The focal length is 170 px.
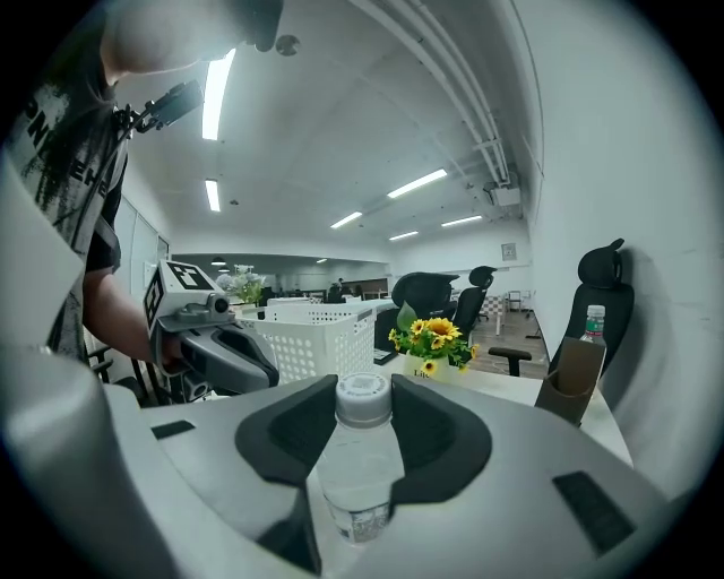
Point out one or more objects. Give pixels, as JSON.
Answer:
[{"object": "clear water bottle", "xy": [359, 482]}]

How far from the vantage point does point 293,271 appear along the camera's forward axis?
5.597 m

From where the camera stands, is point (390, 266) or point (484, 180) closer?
point (484, 180)

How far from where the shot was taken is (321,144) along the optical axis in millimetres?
2587

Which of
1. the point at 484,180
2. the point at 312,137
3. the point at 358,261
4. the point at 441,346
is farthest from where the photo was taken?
the point at 358,261

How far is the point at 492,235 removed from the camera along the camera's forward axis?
15.591ft

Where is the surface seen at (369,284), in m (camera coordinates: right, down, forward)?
(0.228, -0.254, 6.719)

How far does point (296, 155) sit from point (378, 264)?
16.414 ft

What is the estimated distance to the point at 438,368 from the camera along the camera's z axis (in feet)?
1.236

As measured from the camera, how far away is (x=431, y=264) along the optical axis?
6168mm

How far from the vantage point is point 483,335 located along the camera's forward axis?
3.053 metres

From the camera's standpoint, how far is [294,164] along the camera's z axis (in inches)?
119.68

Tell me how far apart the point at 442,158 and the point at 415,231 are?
3.163 meters

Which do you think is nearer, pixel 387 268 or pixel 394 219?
pixel 394 219

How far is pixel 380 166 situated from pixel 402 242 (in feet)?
12.087

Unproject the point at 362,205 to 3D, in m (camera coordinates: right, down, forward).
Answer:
(-0.031, -2.740, 5.148)

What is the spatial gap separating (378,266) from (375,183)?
3552mm

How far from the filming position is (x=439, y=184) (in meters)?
3.782
